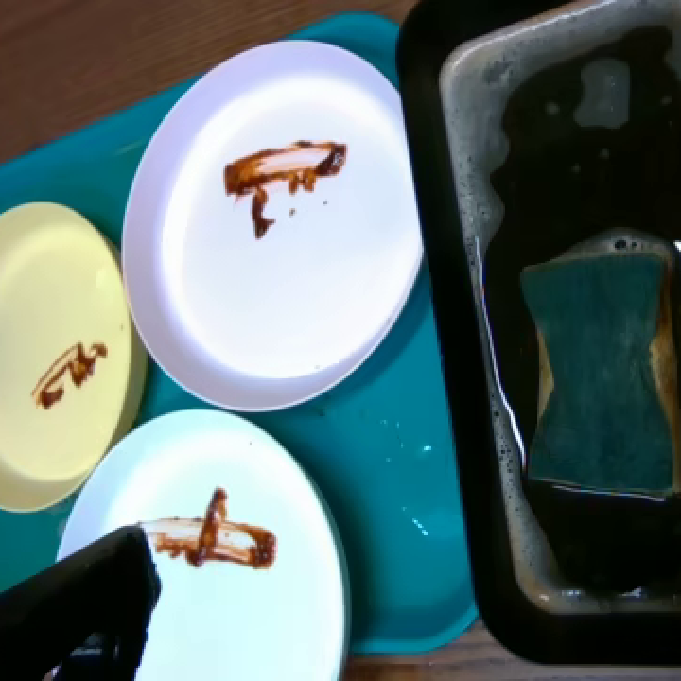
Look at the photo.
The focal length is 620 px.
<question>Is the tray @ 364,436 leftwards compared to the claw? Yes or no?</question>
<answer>Yes.</answer>
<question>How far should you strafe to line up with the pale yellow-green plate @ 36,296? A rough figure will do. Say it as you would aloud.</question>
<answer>Left twenty-five centimetres.</answer>
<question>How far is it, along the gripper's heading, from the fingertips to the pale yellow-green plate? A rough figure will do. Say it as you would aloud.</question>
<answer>Twenty-nine centimetres.</answer>
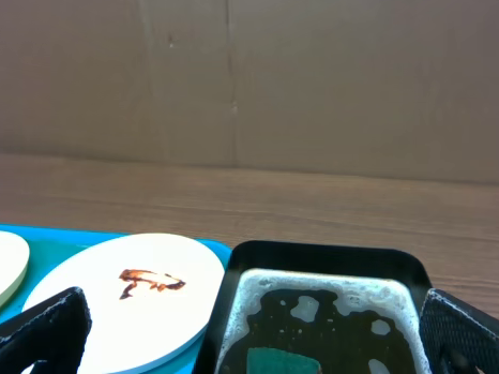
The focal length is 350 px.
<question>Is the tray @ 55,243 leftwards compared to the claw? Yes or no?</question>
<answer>Yes.</answer>
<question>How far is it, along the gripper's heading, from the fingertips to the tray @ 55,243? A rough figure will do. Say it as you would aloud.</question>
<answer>Twenty-nine centimetres.</answer>
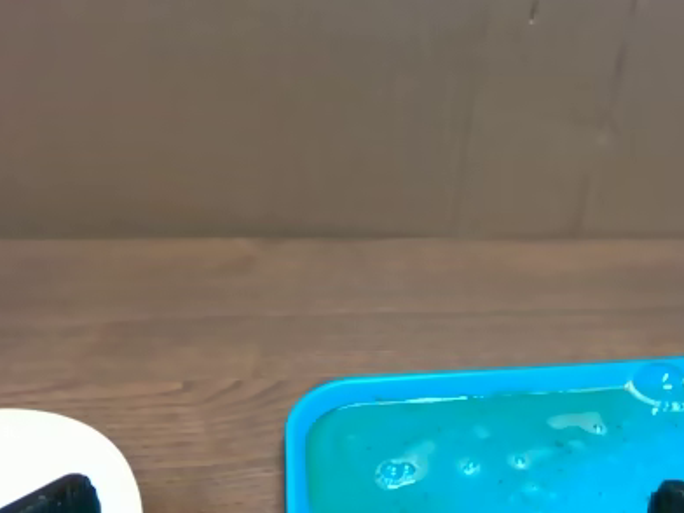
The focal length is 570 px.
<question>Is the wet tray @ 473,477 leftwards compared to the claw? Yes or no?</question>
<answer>No.</answer>
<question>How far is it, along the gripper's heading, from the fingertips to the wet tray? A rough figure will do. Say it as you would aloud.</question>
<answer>Seventeen centimetres.</answer>
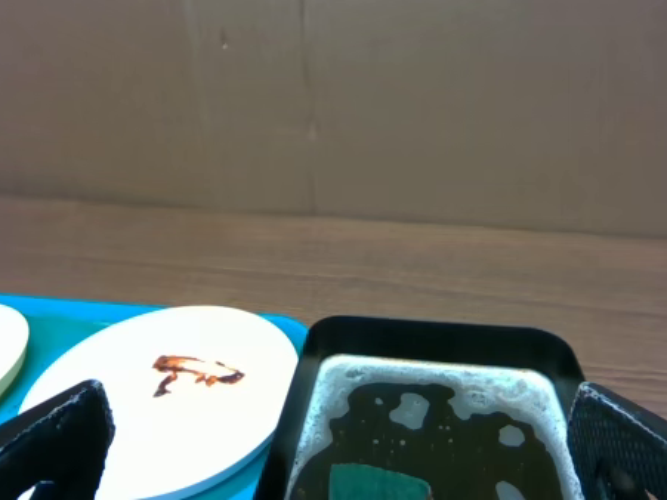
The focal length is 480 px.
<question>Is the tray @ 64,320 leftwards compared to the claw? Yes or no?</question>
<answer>Yes.</answer>
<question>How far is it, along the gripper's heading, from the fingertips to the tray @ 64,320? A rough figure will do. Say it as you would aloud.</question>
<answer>Twenty-nine centimetres.</answer>
